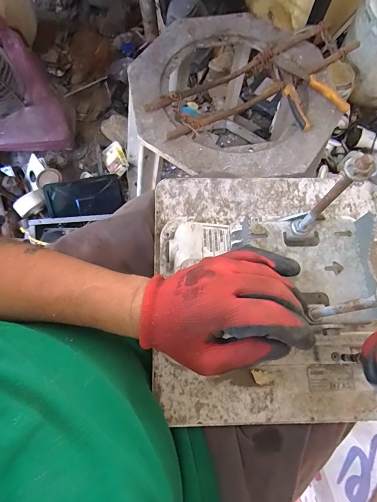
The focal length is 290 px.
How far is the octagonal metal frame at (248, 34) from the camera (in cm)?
56.3
